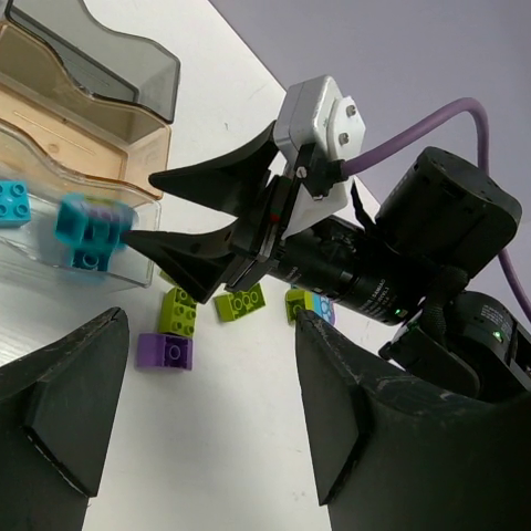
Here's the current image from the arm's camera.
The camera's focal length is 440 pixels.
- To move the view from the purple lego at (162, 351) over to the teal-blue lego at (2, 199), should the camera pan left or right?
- left
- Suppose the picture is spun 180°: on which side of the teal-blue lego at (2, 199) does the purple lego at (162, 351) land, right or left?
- left
